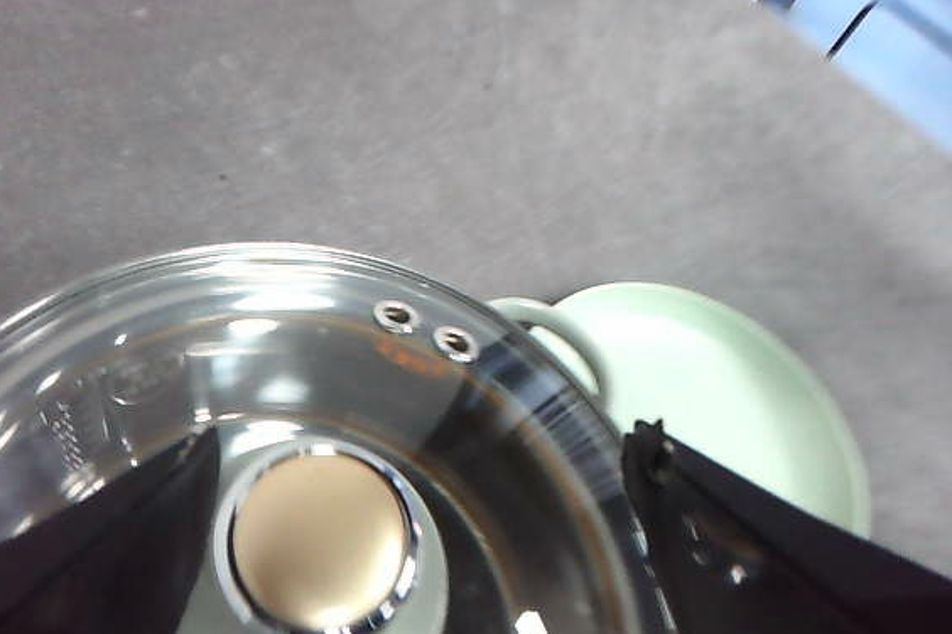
i wonder if the round pale-green knob is wider than 2 inches
(Y/N)
=> N
